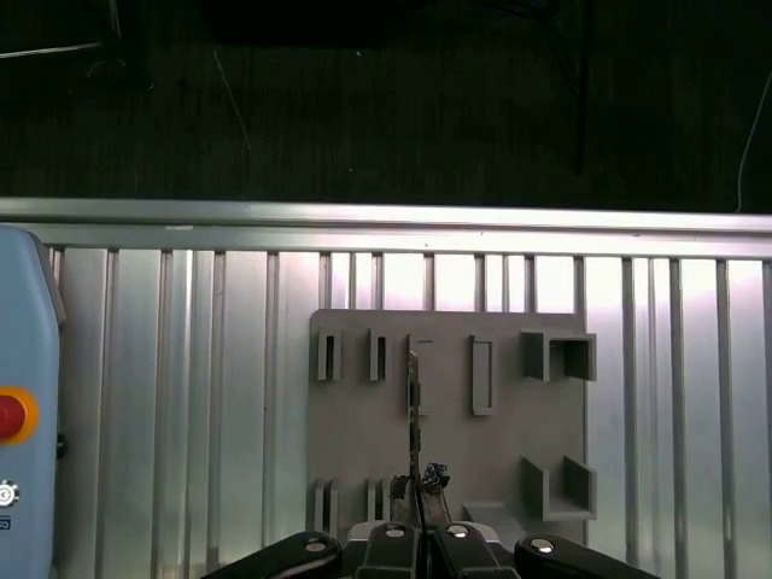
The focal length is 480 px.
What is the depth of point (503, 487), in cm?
35.3
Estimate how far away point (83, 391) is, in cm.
34.7
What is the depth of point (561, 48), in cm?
111.2
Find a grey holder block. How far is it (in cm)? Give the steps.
Position in the image: (559, 495)
Opposite edges: (522, 489), (595, 489)
Apparent size = 595 - 522 = 73 px
Real size: about 4.9 cm
Depth = focal length * real size / apparent size = 480 * 4.9 / 73 = 32.2 cm
